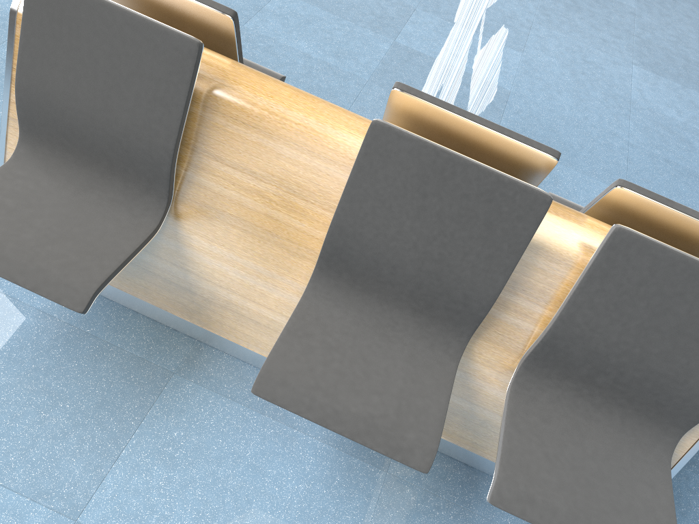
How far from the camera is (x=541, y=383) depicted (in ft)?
5.68

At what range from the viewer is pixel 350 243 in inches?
65.1

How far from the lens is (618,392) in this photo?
1.68 metres

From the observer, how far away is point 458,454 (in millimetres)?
1958

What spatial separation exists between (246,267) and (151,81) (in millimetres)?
593

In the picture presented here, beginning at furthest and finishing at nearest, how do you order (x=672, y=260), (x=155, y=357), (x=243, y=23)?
(x=243, y=23) → (x=155, y=357) → (x=672, y=260)

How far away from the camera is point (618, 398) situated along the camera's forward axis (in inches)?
66.8

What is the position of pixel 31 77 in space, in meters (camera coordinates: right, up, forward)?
(-0.87, 0.51, 1.66)

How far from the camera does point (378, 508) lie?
5.93ft

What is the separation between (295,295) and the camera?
1.85 meters

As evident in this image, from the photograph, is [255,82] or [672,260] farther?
[255,82]

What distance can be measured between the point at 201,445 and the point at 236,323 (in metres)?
0.39

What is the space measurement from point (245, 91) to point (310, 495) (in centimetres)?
117

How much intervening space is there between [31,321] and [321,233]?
0.98 meters

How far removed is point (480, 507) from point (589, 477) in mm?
421

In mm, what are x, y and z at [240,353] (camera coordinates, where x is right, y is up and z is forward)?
(-358, -300, 1991)

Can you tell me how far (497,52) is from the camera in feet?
8.99

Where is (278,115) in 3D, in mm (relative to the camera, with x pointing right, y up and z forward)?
(-192, 395, 1633)

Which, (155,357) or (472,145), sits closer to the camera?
(472,145)

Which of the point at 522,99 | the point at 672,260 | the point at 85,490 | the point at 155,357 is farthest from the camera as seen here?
the point at 522,99

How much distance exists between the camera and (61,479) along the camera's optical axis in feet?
5.40

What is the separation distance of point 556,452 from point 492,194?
0.71m

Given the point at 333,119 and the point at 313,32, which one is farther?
the point at 313,32
